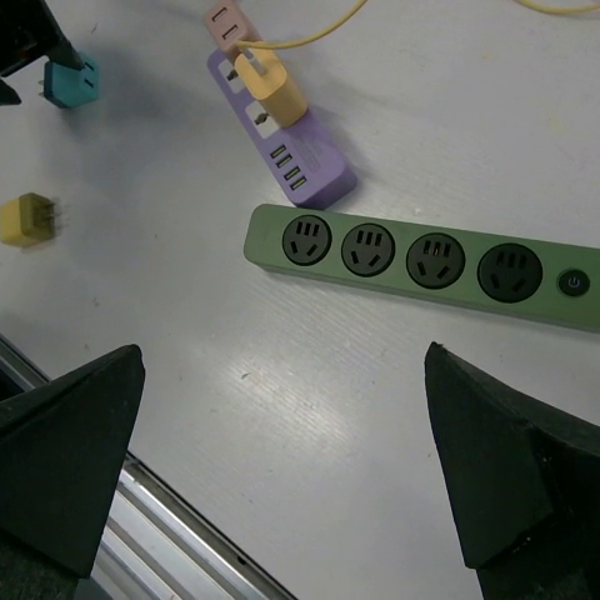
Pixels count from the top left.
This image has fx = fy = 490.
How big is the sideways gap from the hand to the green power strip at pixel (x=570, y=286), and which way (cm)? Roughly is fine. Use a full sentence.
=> Compared with the fingertips, the green power strip at pixel (x=570, y=286) sits off to the side by 16 cm right.
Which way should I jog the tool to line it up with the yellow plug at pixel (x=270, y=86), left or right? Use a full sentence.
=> To reach the yellow plug at pixel (x=270, y=86), the hand has to go left.
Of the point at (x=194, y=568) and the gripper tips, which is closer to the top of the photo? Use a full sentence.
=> The gripper tips are closer to the top edge than the point at (x=194, y=568).
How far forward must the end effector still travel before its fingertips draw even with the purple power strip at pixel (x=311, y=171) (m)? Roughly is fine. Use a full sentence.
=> For the fingertips to be even with the purple power strip at pixel (x=311, y=171), the arm must advance 0.21 m.
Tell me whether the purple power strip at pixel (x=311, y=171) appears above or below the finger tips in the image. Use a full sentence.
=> The purple power strip at pixel (x=311, y=171) appears above the finger tips in the image.
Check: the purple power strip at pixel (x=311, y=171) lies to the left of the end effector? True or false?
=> False
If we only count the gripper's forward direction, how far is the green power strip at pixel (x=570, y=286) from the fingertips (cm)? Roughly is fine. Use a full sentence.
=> The along-axis distance from the fingertips to the green power strip at pixel (x=570, y=286) works out to 11 cm.
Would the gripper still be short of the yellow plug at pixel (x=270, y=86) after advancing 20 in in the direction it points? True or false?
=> False
